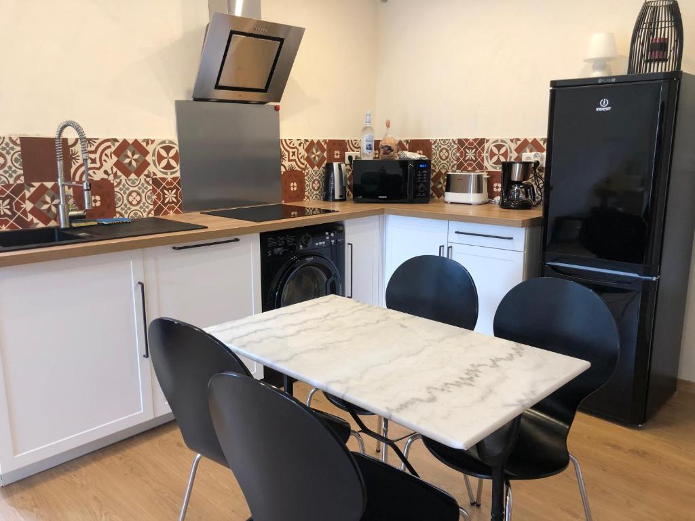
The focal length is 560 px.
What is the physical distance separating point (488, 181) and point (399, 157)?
57cm

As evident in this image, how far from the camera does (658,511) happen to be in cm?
192

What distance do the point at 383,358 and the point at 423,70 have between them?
279cm

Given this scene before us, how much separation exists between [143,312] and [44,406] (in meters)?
0.48

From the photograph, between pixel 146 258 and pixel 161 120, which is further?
pixel 161 120

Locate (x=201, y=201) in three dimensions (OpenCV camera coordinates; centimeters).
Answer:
(-79, -32, 303)

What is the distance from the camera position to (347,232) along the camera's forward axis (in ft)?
10.2

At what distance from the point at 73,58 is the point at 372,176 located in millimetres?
1706

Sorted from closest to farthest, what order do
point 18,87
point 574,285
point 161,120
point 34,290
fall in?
point 574,285, point 34,290, point 18,87, point 161,120

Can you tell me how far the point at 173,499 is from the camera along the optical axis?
77.7 inches

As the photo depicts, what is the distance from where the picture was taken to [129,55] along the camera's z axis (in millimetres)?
2658

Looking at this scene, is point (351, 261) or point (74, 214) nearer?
point (74, 214)

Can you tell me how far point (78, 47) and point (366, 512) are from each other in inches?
91.5

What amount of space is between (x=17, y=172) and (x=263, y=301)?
1198 mm

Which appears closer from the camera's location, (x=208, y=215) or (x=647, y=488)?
(x=647, y=488)

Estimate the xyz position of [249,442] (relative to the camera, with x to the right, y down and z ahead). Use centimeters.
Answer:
(-17, 31, 95)

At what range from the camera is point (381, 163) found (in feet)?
11.1

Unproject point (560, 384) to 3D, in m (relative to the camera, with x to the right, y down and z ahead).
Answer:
(0.47, 0.27, 1.22)

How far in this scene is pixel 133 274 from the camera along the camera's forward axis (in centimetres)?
220

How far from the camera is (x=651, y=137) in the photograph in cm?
224

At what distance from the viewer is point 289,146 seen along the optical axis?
342 centimetres

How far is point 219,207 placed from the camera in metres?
3.13

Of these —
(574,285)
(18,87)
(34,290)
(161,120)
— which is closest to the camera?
(574,285)
